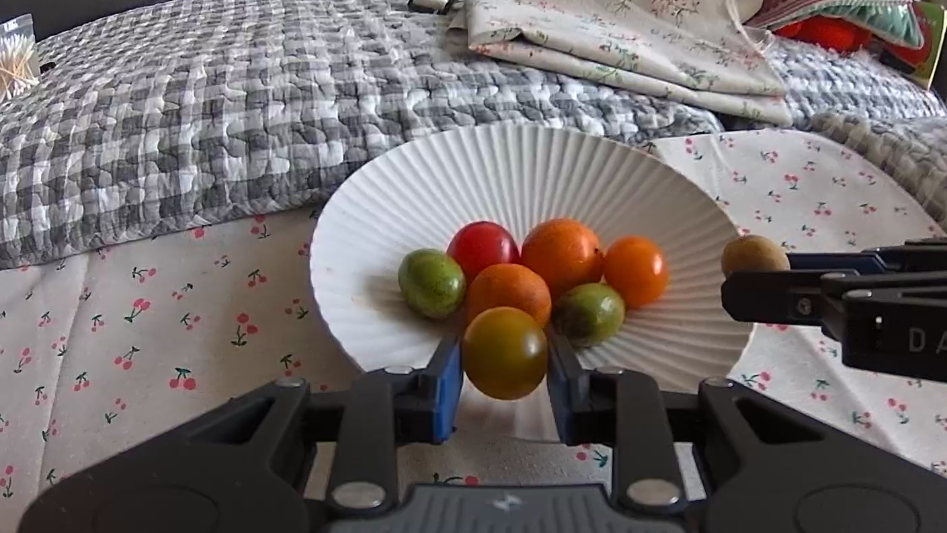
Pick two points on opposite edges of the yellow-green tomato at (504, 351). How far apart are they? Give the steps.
Real size ≈ 2.8 cm
Edges: (504, 306), (504, 400)
Size in pixels = 400 - 306 = 94 px
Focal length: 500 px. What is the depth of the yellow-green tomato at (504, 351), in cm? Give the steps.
Distance from the camera = focal length × real size / size in pixels = 500 × 2.8 / 94 = 14.9 cm
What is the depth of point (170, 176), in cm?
26.4
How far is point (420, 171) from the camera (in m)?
0.285
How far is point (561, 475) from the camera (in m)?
0.182
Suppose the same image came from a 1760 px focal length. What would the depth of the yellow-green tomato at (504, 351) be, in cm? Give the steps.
Distance from the camera = focal length × real size / size in pixels = 1760 × 2.8 / 94 = 52.4 cm
